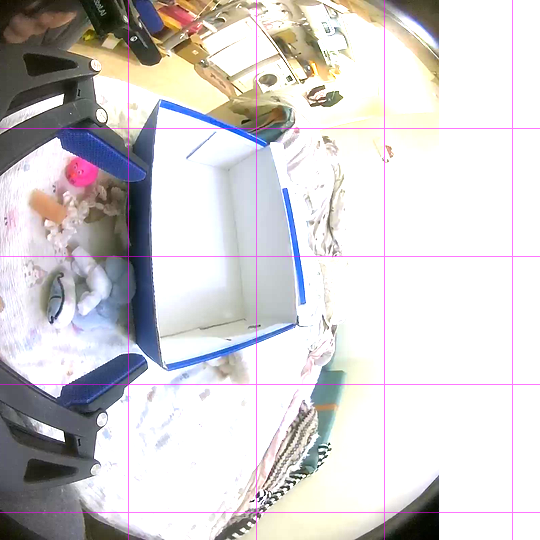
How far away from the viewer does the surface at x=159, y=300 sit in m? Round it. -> approximately 0.31 metres
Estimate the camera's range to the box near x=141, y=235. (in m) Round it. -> approximately 0.22 metres
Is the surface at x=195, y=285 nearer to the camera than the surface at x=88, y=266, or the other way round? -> the surface at x=88, y=266
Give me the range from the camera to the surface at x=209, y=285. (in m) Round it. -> approximately 0.37 metres
